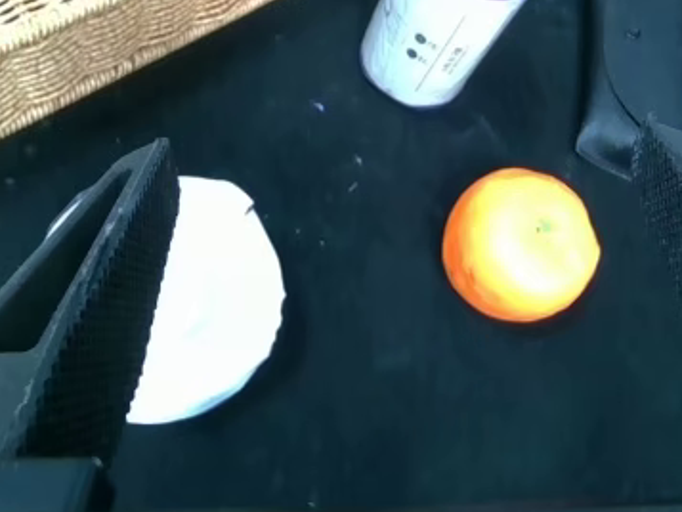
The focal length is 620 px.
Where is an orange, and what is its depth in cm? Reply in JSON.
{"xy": [522, 247], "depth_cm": 28.4}
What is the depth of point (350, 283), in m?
0.305
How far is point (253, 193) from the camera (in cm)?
31.1
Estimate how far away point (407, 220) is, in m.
0.326
